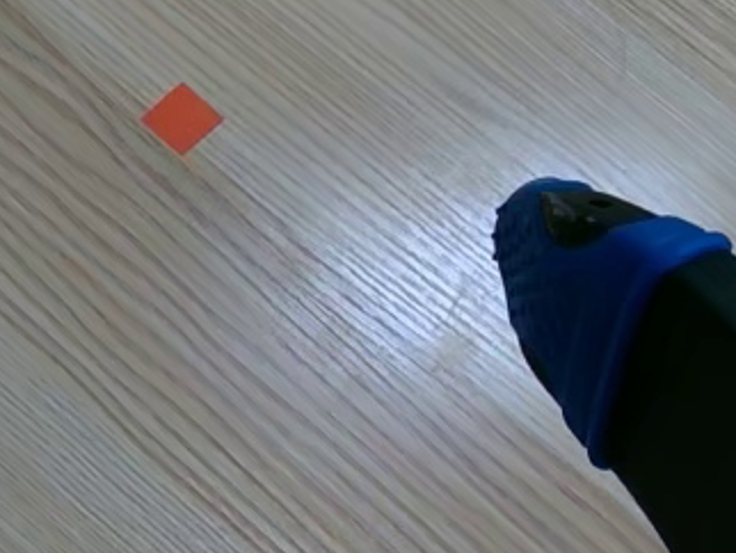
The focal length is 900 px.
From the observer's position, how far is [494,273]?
12.10 inches

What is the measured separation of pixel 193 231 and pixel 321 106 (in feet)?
0.210

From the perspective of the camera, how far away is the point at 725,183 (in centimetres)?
34.4

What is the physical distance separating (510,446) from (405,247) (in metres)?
0.071

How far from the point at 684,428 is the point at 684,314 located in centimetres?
1.2

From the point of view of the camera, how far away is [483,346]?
0.299 metres

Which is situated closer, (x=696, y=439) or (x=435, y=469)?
(x=696, y=439)

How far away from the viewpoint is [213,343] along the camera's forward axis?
274mm

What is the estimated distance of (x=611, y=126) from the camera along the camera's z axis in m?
0.337

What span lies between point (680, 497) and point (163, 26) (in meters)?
0.247

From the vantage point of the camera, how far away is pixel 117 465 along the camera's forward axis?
0.256 metres

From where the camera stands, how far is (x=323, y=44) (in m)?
0.311

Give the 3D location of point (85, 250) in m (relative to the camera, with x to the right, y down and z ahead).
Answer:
(-0.087, -0.008, 0.269)

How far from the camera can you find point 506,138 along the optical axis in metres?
0.322

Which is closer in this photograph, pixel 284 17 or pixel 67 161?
pixel 67 161

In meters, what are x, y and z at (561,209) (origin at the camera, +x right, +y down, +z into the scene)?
(0.023, -0.008, 0.111)

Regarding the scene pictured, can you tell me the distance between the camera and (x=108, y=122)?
0.281 metres

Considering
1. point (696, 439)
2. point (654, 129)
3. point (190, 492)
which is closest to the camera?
point (696, 439)

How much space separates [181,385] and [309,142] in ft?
0.300

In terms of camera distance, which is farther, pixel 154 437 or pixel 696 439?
pixel 154 437

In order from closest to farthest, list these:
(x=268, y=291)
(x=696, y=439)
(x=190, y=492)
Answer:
(x=696, y=439)
(x=190, y=492)
(x=268, y=291)

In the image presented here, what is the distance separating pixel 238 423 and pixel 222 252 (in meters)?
0.053

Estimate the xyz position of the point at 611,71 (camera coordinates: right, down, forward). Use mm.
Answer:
(92, -78, 343)
